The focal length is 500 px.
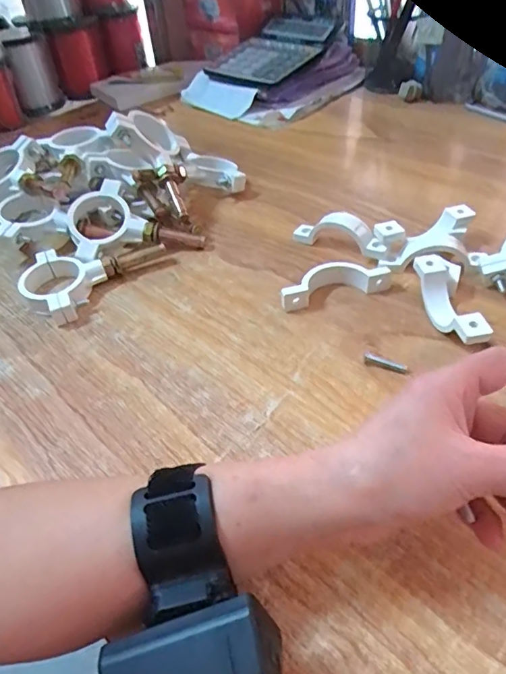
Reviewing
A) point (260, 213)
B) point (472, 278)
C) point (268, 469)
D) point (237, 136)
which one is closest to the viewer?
point (268, 469)

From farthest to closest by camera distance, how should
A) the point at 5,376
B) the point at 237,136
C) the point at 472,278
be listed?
the point at 237,136 → the point at 472,278 → the point at 5,376

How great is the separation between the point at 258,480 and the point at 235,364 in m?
0.148

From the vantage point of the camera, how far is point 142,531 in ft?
0.689

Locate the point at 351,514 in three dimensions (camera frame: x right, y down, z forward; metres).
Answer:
(0.040, 0.073, 0.204)

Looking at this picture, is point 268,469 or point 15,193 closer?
point 268,469

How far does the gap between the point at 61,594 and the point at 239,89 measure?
686mm

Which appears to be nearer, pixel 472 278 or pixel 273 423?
pixel 273 423

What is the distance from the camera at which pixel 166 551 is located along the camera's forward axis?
20.8 cm

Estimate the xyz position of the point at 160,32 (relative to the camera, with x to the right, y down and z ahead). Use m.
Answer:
(-0.156, -0.517, 0.838)

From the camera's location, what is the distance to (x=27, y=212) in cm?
49.9

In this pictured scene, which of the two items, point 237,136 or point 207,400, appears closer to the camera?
point 207,400

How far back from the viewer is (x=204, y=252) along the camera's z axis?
460 millimetres

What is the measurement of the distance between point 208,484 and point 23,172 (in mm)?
408

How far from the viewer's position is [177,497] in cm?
21.6

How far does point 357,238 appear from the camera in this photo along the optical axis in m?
0.425

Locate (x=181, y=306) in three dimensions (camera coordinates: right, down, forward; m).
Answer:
(-0.059, -0.025, 0.408)

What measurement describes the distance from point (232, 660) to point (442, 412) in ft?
0.433

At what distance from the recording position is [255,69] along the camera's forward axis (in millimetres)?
715

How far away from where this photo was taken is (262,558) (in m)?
0.218

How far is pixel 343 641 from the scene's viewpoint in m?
0.227

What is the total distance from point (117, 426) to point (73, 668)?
79.6 centimetres

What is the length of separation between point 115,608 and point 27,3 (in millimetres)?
849
